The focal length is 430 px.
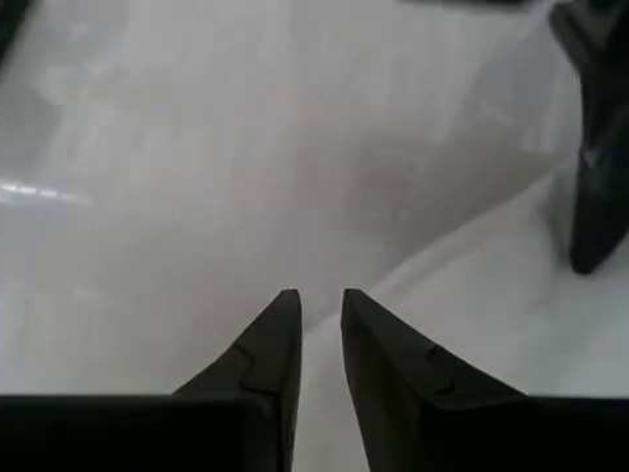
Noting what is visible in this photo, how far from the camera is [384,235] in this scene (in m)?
0.15

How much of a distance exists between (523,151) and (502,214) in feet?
0.08

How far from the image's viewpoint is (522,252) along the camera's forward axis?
15.1cm

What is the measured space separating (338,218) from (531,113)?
82 mm

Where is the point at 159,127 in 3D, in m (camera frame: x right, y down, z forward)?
(-0.063, -0.044, 0.168)

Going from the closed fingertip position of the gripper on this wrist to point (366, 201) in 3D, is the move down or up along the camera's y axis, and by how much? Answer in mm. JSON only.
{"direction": "up", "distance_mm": 32}

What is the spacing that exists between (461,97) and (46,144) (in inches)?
6.58

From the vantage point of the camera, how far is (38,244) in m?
0.16

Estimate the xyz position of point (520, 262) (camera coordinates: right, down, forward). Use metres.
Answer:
(0.069, 0.009, 0.150)

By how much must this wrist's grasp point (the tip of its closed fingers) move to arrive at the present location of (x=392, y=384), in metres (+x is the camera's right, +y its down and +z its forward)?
(0.011, 0.005, -0.038)

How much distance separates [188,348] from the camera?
145 mm

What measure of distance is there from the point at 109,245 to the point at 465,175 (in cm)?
13.4

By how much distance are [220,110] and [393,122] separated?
6.8cm

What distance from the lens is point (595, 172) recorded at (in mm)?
132

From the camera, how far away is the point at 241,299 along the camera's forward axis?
0.15m

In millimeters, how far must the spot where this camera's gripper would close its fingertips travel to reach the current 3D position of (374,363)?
31

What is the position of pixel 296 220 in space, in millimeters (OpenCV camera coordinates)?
(-7, -5, 156)

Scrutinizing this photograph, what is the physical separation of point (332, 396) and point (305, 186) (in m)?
0.07

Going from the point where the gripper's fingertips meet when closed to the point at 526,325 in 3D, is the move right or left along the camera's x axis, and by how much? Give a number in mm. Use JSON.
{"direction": "right", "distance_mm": 67}

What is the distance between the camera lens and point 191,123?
168mm

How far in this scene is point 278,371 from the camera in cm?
6.5

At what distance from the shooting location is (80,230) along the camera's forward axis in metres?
0.16
